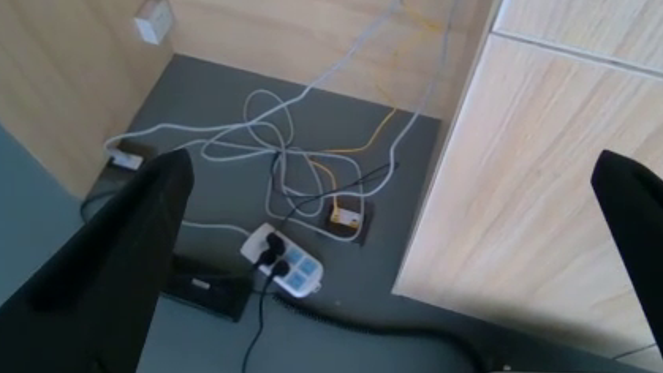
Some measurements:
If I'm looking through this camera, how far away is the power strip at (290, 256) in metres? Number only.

1.078

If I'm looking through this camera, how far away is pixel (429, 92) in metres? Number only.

1.149

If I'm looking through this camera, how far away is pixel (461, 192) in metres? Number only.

0.625

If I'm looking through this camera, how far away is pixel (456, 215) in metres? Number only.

0.677

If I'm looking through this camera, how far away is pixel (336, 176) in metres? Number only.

1.158

